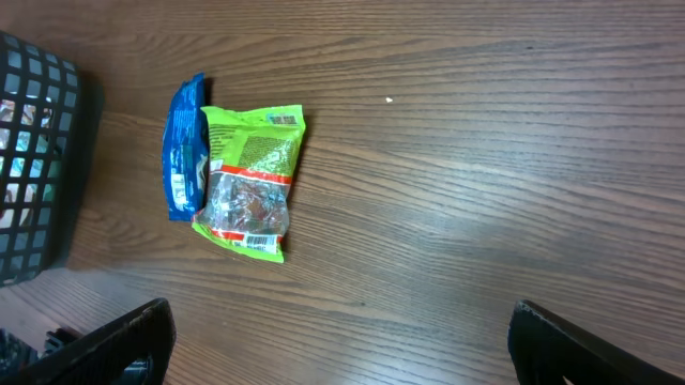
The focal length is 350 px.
Query: Distance between end-effector fingertips and the white barcode located at <260, 242>, in m? Roughly is fine.
Result: 0.31 m
Query: Is it the blue packet located at <184, 142> or the green packet located at <255, 137> that's closer to the gripper fingers?
Result: the green packet
